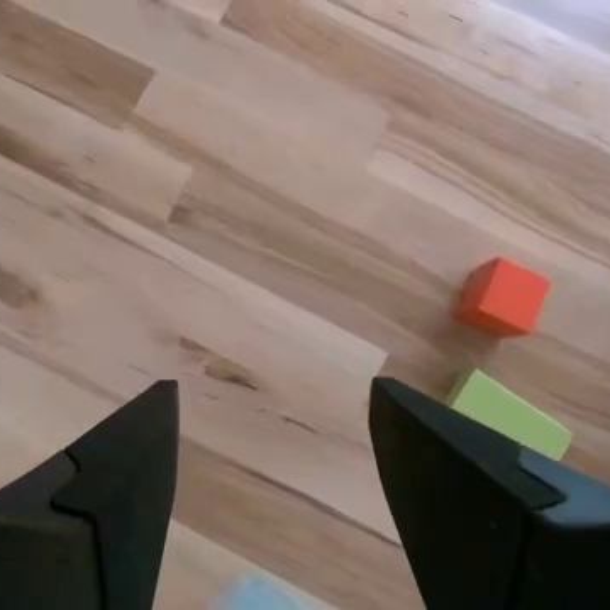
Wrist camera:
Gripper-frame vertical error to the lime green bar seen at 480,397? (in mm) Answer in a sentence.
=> It's 88 millimetres down in the gripper's frame.
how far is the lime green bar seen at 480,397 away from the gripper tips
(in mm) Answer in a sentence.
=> It's 213 millimetres.
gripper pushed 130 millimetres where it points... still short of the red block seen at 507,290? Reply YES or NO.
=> YES.
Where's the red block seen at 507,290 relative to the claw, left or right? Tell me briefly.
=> Right for the red block seen at 507,290.
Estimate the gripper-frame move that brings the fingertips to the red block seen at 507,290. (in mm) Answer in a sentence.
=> You'd move 129 millimetres right, 34 millimetres down and 166 millimetres forward.
